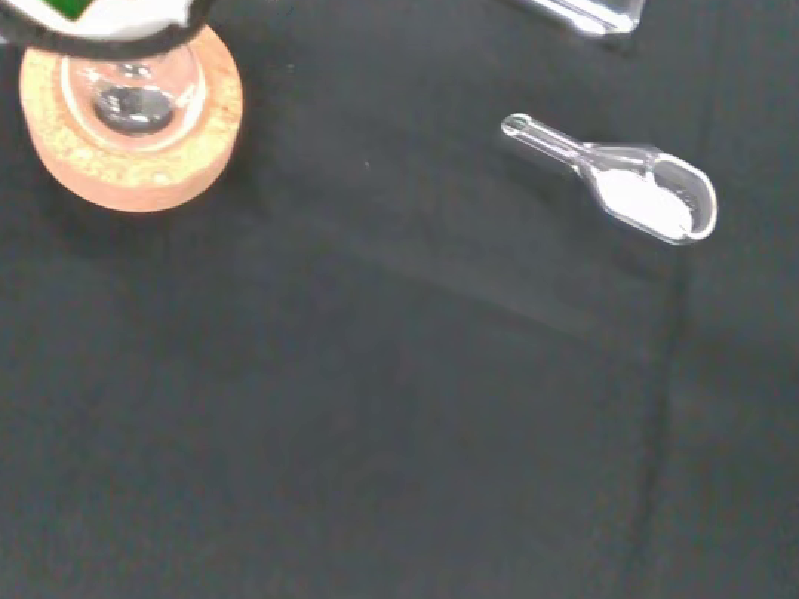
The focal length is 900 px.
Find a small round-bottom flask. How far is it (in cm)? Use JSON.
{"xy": [135, 135], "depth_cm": 33.4}
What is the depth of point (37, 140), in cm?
33.4
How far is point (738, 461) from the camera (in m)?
0.408
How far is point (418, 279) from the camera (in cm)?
38.5
